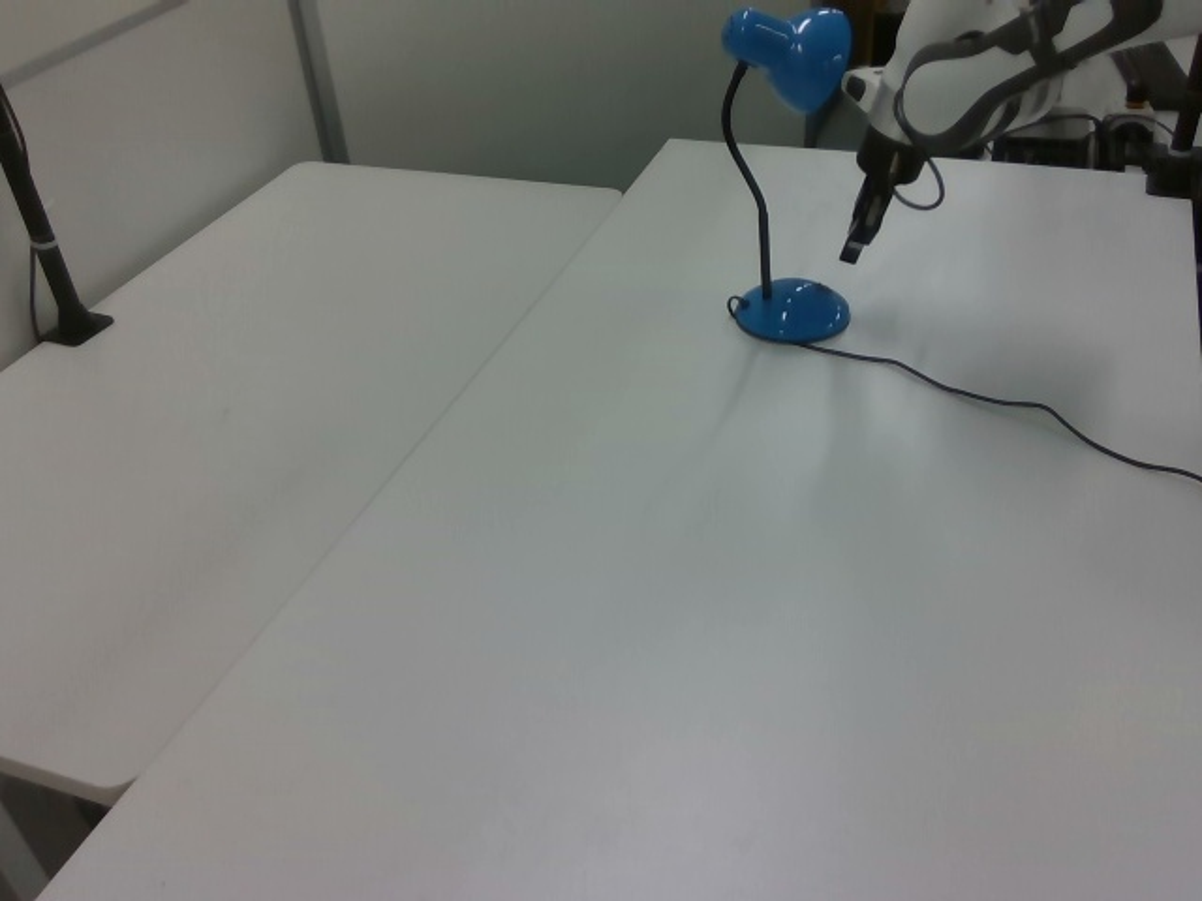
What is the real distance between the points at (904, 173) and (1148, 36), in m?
0.328
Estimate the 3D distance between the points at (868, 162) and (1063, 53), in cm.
30.0
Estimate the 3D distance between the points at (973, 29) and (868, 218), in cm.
23.0
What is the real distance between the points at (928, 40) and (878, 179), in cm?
16.5
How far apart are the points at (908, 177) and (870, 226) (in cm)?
6.6
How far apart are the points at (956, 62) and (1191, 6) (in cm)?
19.6
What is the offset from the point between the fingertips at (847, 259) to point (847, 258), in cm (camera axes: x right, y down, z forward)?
-0.4, 0.1, -1.7
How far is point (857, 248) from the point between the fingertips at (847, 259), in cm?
3.1
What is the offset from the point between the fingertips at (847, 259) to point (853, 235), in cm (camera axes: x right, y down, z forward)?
-0.9, -1.7, -7.0
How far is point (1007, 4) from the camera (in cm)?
112.9
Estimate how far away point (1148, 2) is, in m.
0.943
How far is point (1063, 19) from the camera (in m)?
0.987
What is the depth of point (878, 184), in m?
1.282
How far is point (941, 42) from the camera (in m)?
1.155
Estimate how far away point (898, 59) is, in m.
1.199
